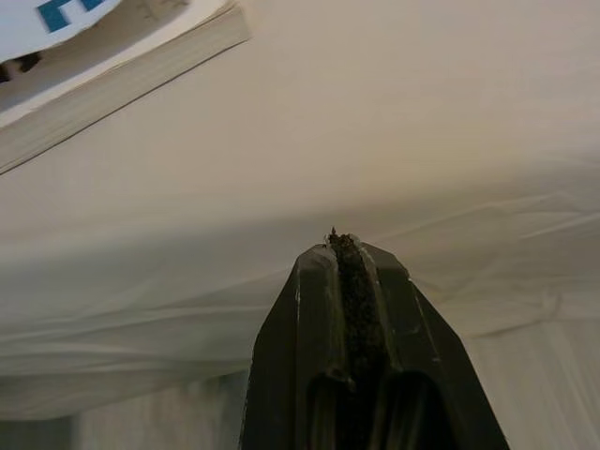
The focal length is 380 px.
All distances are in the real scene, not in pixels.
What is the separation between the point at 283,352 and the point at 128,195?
9.4 cm

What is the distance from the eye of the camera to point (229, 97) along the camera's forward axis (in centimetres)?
14.1

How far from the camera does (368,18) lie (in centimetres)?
14.7

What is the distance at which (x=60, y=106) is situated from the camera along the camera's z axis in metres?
0.140

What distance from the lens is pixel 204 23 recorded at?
0.493ft

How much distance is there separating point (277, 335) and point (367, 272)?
2.2cm

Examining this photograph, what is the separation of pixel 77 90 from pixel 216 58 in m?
0.052

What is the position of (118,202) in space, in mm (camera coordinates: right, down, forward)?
(-62, -6, 132)

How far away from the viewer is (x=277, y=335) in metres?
0.067

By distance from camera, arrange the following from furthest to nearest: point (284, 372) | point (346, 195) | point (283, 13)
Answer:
point (283, 13) → point (346, 195) → point (284, 372)

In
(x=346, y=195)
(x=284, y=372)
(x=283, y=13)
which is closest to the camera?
(x=284, y=372)

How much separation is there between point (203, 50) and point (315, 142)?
0.198ft

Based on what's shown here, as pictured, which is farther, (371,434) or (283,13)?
(283,13)

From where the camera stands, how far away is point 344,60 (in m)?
0.141

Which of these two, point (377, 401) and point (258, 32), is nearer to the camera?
point (377, 401)

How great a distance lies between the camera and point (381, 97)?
13.5 cm

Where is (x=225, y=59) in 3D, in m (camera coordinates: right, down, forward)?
(-0.028, -0.062, 0.146)

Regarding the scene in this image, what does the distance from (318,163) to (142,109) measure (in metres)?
0.069

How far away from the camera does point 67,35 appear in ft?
0.435

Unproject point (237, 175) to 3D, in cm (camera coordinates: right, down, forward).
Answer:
(-2.1, -1.5, 13.1)

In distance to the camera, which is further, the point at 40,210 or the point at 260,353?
the point at 40,210

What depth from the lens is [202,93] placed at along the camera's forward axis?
0.466ft
